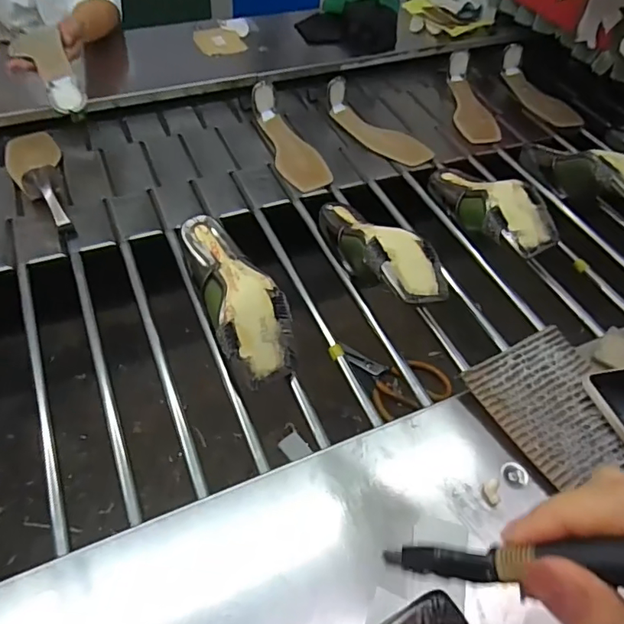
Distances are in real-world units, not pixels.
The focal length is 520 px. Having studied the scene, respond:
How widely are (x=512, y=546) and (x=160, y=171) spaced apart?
29.86 inches

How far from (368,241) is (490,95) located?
65.2 cm

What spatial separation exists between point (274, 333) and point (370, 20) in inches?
29.15

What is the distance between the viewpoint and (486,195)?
0.68 m

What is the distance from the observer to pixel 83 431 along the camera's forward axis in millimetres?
732

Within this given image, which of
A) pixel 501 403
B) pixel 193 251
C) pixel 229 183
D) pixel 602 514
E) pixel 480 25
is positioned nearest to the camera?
pixel 602 514

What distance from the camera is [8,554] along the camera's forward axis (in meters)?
0.62

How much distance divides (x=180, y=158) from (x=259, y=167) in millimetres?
128

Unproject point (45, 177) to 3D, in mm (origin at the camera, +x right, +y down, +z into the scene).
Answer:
(-350, -176, 686)

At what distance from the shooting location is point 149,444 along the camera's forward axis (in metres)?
0.73

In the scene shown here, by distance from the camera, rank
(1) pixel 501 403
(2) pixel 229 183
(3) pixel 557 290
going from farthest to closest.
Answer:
1. (2) pixel 229 183
2. (3) pixel 557 290
3. (1) pixel 501 403

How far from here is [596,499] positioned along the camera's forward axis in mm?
172

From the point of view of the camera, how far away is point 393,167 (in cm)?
83.9

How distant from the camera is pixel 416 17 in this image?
1.08 metres

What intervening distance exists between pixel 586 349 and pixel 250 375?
37.6 cm

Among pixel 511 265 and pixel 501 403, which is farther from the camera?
pixel 511 265

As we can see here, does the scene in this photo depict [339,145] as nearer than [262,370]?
No

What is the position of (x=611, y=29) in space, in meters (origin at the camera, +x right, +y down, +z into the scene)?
(0.485, -0.458, 0.847)

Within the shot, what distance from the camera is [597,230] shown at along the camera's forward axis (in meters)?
0.78

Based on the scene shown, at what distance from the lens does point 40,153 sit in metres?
0.80

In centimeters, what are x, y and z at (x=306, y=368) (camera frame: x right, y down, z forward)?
(-0.8, 8.2, 75.5)

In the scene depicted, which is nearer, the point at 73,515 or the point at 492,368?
the point at 492,368

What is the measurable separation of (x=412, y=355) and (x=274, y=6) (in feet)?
4.80
